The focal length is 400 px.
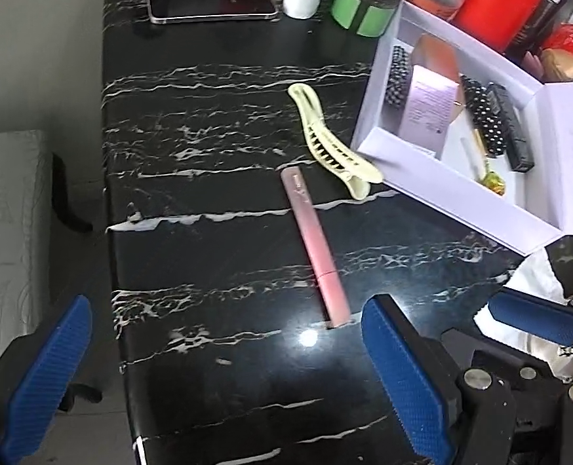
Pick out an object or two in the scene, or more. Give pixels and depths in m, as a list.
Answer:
- counter (225, 431): 0.250 m
- cream hair clip (331, 140): 0.335 m
- lavender box (441, 196): 0.345 m
- pink stick (315, 243): 0.305 m

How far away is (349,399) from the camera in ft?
0.92

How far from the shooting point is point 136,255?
27.7cm

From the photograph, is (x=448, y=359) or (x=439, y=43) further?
(x=439, y=43)

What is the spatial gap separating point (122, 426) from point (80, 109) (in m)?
0.74

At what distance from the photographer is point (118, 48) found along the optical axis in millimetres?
341

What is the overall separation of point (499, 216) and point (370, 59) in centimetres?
22.4

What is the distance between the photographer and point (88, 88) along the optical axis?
24.69 inches

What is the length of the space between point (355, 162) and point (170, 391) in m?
0.23

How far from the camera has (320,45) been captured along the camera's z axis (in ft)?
1.34

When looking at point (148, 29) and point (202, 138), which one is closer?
point (202, 138)

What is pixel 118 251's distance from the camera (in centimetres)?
27.6

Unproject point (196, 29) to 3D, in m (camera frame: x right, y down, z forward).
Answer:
(-0.090, -0.212, 0.374)

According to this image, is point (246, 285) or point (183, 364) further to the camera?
point (246, 285)

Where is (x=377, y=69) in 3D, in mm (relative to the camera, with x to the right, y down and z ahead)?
(98, -163, 383)

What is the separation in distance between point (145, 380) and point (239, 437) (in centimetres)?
7.5

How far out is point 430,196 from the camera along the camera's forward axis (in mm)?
351

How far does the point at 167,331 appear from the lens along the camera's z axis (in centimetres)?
26.4
